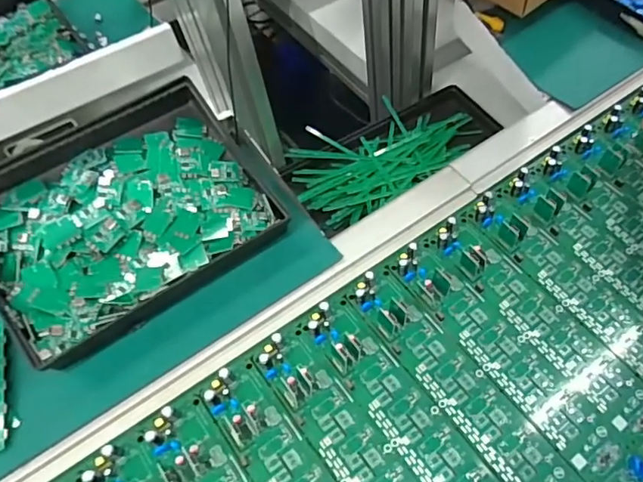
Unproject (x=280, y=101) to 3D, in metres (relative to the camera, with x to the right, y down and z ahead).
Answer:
(-0.085, -0.323, 1.255)

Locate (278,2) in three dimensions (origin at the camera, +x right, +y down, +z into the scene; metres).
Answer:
(-0.064, -0.408, 0.937)

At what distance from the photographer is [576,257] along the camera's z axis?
0.44 metres

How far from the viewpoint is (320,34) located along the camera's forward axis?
0.89 meters

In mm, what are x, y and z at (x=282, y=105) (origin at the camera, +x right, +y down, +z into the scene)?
(-80, -315, 1257)

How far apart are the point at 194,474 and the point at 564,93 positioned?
55.4 centimetres

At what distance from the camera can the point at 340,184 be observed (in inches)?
24.70

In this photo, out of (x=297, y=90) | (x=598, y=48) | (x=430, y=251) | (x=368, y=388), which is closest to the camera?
(x=368, y=388)

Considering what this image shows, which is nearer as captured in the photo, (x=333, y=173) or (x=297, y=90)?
(x=333, y=173)

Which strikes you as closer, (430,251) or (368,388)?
(368,388)

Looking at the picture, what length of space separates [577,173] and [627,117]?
12.1 cm

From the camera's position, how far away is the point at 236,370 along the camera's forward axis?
16.89 inches

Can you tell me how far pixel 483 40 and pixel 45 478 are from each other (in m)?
0.61

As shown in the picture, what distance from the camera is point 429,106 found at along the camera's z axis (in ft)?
2.32

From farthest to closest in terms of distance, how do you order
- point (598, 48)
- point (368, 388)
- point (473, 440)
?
point (598, 48), point (368, 388), point (473, 440)

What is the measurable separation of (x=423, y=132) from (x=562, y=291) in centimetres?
30.9

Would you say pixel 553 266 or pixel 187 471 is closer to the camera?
pixel 187 471

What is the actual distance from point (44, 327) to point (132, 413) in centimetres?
9.5

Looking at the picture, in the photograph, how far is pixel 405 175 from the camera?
62.5cm

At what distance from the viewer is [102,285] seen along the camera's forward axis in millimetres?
452

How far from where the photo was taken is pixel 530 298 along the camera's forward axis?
0.43 meters

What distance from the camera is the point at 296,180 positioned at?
25.80 inches

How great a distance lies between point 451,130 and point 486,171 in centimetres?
17.6
